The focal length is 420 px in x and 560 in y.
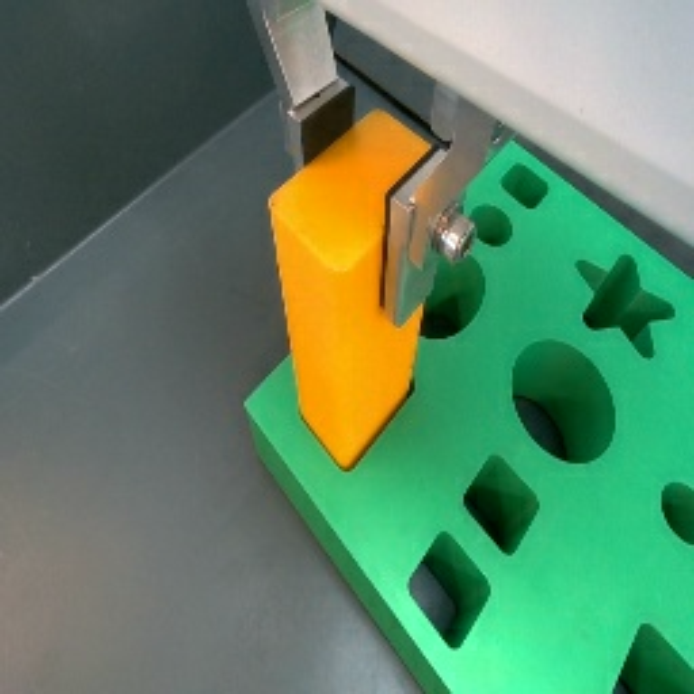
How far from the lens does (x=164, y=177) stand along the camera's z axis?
0.329 meters

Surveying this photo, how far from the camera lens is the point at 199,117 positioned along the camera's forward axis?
13.18 inches

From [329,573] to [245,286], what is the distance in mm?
153

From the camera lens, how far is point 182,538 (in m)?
0.229

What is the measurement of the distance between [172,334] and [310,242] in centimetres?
19.3

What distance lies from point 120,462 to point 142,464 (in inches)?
0.50

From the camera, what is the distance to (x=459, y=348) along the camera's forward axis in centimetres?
22.3

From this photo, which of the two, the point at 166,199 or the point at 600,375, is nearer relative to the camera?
the point at 600,375

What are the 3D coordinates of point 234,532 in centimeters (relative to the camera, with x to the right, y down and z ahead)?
(-5.8, 7.7, 23.2)

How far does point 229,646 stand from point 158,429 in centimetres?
10.1

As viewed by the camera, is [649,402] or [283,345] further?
[283,345]

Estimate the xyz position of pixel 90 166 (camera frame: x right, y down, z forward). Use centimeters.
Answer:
(-17.1, -9.3, 28.8)

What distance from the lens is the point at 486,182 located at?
0.261 meters

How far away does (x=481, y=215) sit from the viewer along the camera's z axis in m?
0.259

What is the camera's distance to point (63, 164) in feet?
0.902

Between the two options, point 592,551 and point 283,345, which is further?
point 283,345

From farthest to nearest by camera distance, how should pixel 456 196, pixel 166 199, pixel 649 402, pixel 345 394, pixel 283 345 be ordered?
pixel 166 199 → pixel 283 345 → pixel 649 402 → pixel 345 394 → pixel 456 196

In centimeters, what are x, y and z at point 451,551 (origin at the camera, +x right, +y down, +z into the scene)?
(5.1, 7.1, 19.3)

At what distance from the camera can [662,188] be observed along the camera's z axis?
0.064 m

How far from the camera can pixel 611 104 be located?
0.064 metres

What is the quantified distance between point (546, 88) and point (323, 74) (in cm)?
7.1

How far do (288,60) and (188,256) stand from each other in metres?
0.210

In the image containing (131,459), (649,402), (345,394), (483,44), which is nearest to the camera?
(483,44)
